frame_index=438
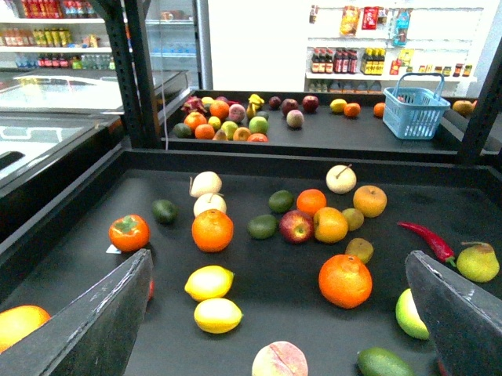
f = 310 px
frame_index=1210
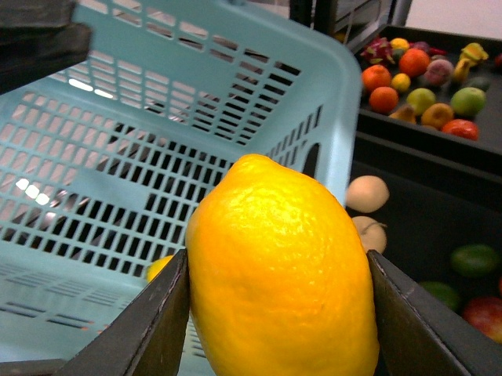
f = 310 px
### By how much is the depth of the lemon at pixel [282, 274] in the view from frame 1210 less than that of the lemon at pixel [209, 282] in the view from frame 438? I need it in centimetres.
51.5

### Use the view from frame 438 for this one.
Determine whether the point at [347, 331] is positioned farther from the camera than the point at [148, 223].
no

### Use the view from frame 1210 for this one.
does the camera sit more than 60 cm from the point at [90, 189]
no

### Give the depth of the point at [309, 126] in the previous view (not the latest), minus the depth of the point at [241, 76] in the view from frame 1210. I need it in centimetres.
122.1

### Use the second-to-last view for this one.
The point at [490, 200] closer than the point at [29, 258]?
no

